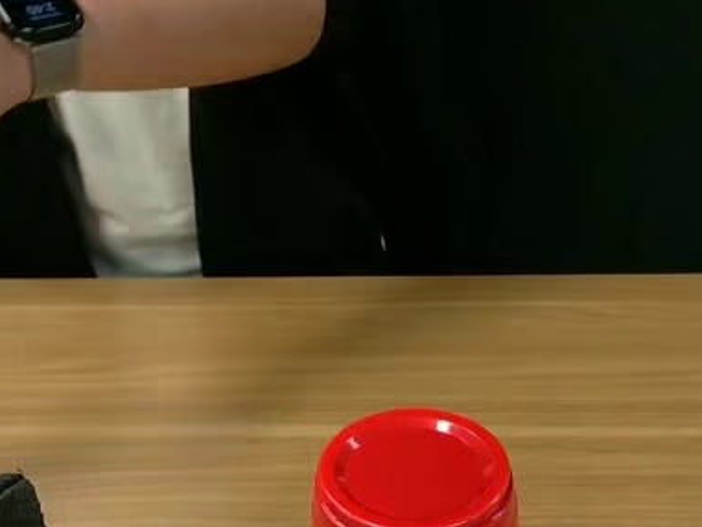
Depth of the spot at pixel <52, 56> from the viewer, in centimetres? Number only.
35.6
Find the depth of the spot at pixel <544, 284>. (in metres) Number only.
0.608
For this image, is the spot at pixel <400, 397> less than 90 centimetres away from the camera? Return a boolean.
True
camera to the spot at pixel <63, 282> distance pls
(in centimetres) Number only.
67.7
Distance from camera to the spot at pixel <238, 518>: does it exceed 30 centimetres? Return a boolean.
True
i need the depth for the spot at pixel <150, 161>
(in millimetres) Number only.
655
